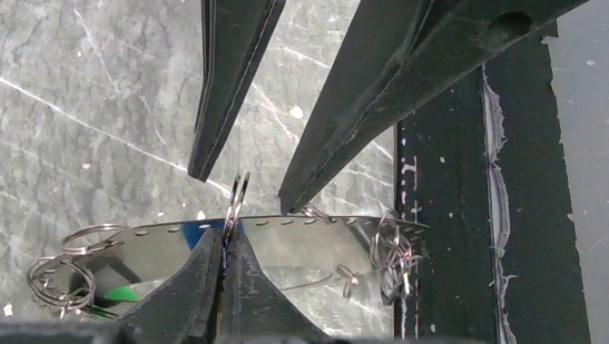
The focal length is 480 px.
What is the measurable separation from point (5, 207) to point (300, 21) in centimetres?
26.8

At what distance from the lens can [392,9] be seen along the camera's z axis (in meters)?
0.12

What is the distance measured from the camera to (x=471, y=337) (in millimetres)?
314

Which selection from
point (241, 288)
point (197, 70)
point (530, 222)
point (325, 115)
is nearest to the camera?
point (241, 288)

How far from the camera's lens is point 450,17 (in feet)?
0.32

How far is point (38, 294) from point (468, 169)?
306mm

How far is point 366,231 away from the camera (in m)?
0.33

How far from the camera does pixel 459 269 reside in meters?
0.33

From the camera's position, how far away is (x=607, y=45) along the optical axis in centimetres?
40.4

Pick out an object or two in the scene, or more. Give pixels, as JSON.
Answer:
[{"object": "keyring", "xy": [307, 212]}]

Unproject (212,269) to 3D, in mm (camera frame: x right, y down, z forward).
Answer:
(-21, 22, 106)

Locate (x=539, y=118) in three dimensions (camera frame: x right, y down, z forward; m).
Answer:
(0.171, -0.039, 0.375)

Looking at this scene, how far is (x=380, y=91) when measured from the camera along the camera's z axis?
0.11 m

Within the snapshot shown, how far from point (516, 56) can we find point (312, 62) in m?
0.16

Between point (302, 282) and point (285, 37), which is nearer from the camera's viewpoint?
point (302, 282)

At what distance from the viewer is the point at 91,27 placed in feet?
1.25

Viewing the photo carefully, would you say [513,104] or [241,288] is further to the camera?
[513,104]

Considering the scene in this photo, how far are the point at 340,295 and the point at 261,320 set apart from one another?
248 mm
